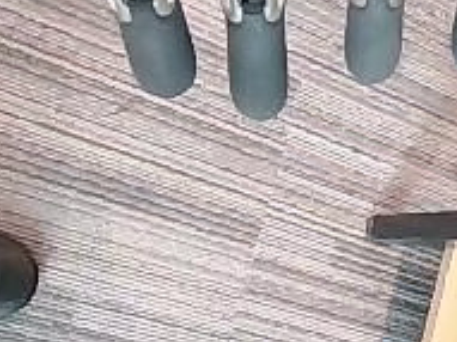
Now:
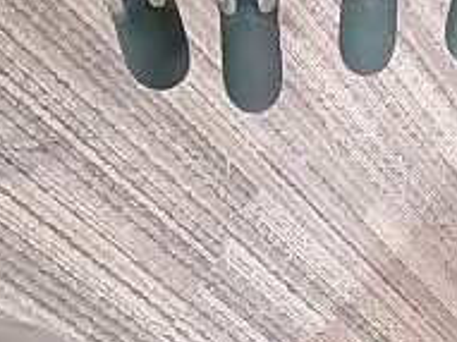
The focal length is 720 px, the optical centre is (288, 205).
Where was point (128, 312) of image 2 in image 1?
[230, 206]
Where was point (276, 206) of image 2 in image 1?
[320, 90]
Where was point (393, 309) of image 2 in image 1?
[455, 139]
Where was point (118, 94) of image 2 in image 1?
hidden
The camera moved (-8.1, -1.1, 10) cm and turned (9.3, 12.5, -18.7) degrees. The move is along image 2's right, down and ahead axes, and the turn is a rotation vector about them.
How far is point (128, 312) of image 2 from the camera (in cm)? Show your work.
Match in image 1: (230, 206)
Lens distortion: small
With the camera's turn undone = (230, 206) rotated by (-9.3, -12.5, 18.7) degrees = (51, 278)
Parallax in x = 51 - 128 = -77 px
Pixels from centre = 51 - 288 = -237 px
Depth = (focal length * move right - pixels from centre * move ahead) / parallax = (720 * (-8.1) - (-237) * 10) / (-77) = (-5832 - (-2370)) / (-77) = -3462 / (-77) = 45.0 cm
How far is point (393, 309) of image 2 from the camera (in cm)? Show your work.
Match in image 1: (455, 139)
Lens distortion: small
With the camera's turn undone = (455, 139) rotated by (-9.3, -12.5, 18.7) degrees = (291, 285)
Parallax in x = 291 - 393 = -102 px
Pixels from centre = 291 - 288 = 3 px
Depth = (focal length * move right - pixels from centre * move ahead) / parallax = (720 * (-8.1) - 3 * 10) / (-102) = (-5832 - 30) / (-102) = -5862 / (-102) = 57.5 cm
